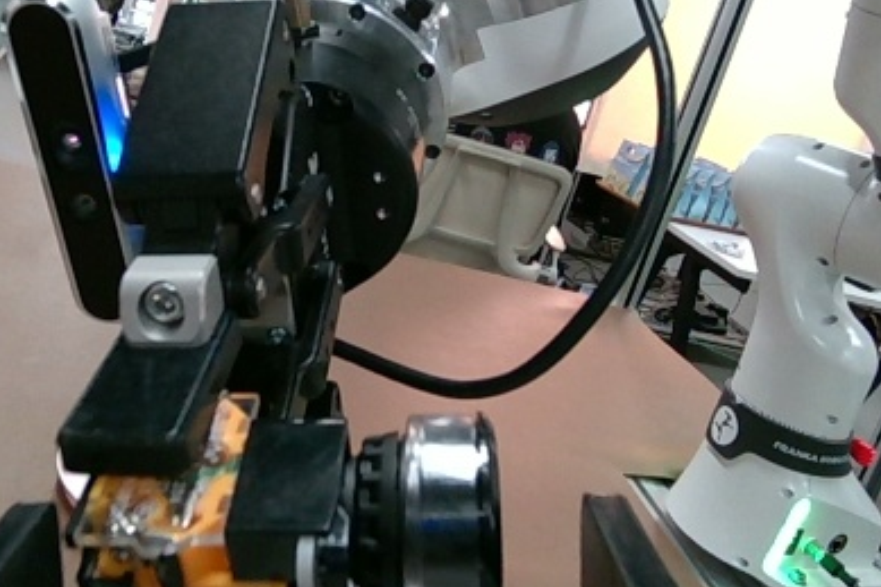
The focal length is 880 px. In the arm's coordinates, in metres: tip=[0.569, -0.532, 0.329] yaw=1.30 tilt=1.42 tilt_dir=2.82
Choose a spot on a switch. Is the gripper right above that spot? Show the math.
Switch: pixel (195, 563)
Where the gripper would land: (325, 514)
Offset right in the picture ≈ -0.021 m
Offset up in the picture ≈ -0.008 m
Picture right, in the arm's axes = (cos(yaw), sin(yaw)) = (cos(1.30), sin(1.30)) = (0.267, 0.964)
Picture up, in the arm's axes = (-sin(yaw), cos(yaw)) = (-0.964, 0.267)
Move = offset right × picture right + offset up × picture up = -0.021 × (0.267, 0.964) + (-0.008) × (-0.964, 0.267) = (0.002, -0.022) m
New position = tip + move = (0.569, -0.532) + (0.002, -0.022) = (0.571, -0.554) m
Length of the move = √(0.002² + (-0.022)²) = 0.022 m
Lined up (within 0.02 m)? 0.022 ≥ 0.02, so no
